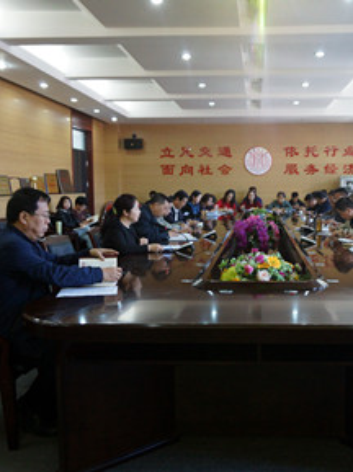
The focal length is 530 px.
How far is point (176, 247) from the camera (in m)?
4.953
